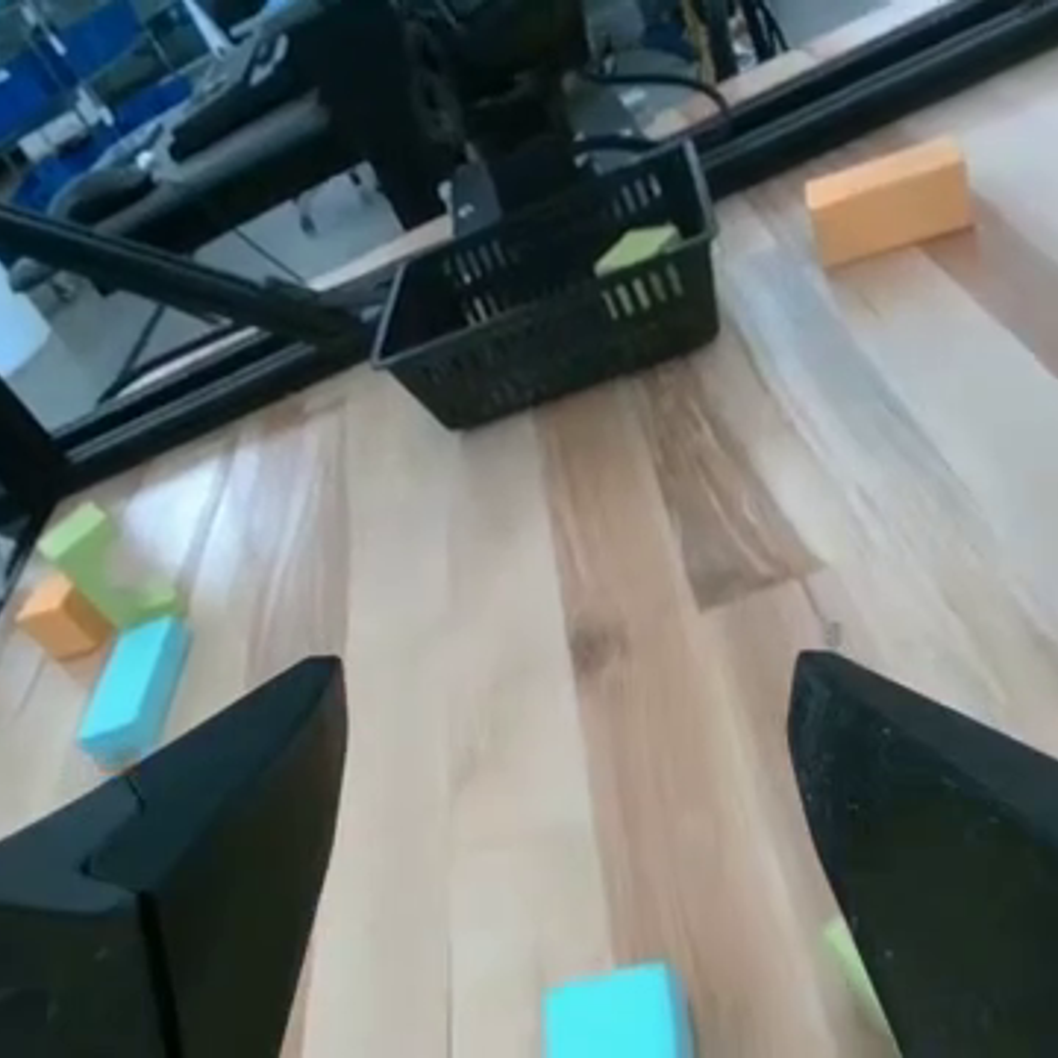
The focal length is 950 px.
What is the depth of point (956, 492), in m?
0.286
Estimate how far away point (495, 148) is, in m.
0.488
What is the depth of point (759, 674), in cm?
26.9
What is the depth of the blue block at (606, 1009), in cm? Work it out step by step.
Physical span ≈ 3.2 cm
Edge pixels: (542, 1009), (689, 1009)
Span in pixels = 689 - 542 = 147 px
Depth = focal length × physical span / span in pixels = 950 × 3.2 / 147 = 20.7 cm
